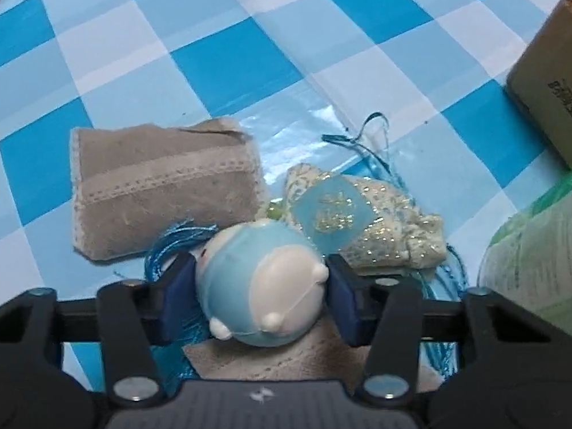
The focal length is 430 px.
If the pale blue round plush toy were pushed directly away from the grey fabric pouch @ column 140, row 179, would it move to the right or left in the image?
right
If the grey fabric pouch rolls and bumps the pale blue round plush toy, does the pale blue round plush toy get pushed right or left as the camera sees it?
right
